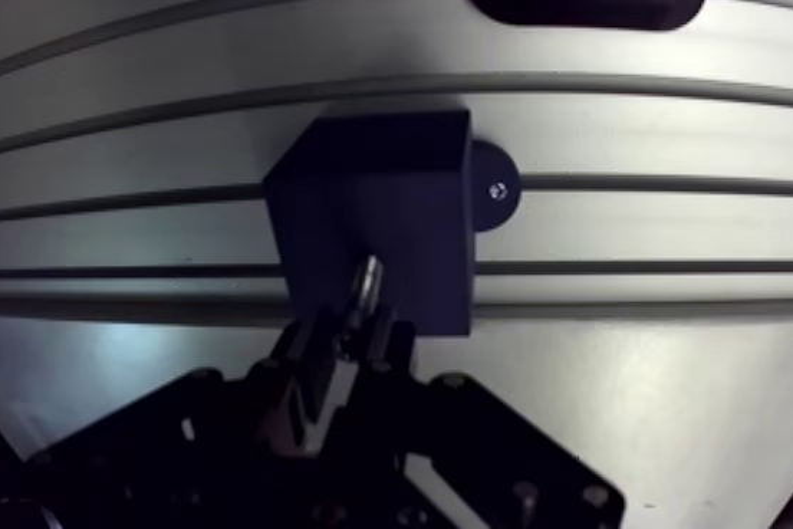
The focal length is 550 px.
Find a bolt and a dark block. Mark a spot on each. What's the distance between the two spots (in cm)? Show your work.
Bolt: at (499, 189), depth ≈ 25.1 cm
Dark block: at (368, 183), depth ≈ 19.1 cm
Offset in the image plane ≈ 5.2 cm
Depth offset = 25.1 - 19.1 = 6.0 cm
Distance = √(offset in the image plane² + depth offset²) = √(5.2² + 6.0²) = 7.9 cm
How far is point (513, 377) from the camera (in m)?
0.325
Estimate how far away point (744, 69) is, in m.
0.219
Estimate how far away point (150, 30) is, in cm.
22.4
